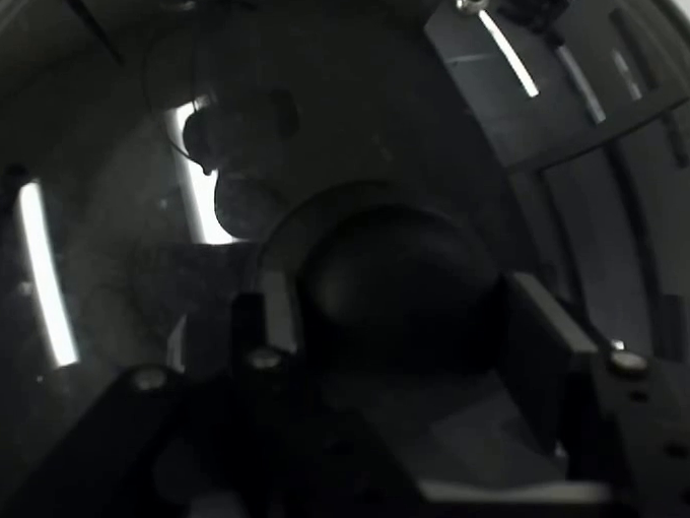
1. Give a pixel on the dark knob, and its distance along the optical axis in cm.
(398, 272), 15.4 cm
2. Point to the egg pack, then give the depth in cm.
There isn't an egg pack in this view.
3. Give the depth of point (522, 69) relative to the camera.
Roughly 21.1 cm.
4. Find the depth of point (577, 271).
The depth is 21.5 cm.
